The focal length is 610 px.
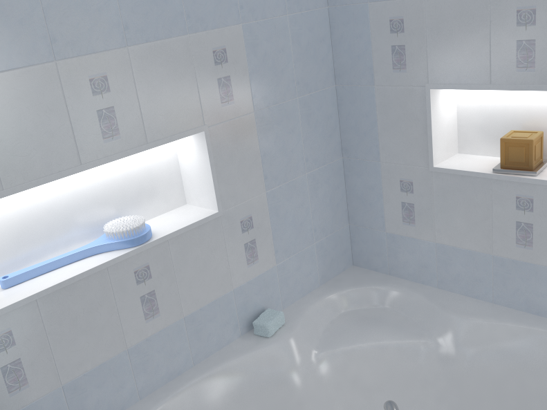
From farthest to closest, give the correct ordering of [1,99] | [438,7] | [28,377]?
1. [438,7]
2. [28,377]
3. [1,99]

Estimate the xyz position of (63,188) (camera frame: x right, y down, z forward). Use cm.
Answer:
(-72, -6, 209)

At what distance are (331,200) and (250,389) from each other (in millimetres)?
936

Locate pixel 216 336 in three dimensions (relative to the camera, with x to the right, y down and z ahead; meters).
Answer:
(-0.23, 0.52, 2.43)

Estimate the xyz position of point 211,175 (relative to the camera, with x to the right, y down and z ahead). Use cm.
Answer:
(-23, -11, 229)

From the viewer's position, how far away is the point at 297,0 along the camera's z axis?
8.13ft

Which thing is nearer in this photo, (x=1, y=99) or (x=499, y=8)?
(x=1, y=99)

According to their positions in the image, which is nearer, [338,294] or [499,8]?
[499,8]

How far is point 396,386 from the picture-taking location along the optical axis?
2515 millimetres

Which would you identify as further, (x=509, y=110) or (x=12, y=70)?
(x=509, y=110)

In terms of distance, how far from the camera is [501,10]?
2.11 meters

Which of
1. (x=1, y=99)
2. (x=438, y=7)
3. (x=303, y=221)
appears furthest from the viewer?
(x=303, y=221)

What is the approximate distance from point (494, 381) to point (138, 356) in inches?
53.1

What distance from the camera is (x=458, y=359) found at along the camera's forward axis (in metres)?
2.41

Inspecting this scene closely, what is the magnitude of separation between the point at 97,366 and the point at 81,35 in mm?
1082

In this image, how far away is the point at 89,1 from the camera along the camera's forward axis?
1852 millimetres

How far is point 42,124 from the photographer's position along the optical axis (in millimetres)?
1803

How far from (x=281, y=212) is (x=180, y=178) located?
454 mm

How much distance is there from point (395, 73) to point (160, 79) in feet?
3.19

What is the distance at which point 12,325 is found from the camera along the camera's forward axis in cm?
183

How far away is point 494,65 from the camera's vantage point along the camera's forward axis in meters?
2.19

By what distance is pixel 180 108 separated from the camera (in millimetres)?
2150

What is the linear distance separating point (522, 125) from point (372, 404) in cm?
126
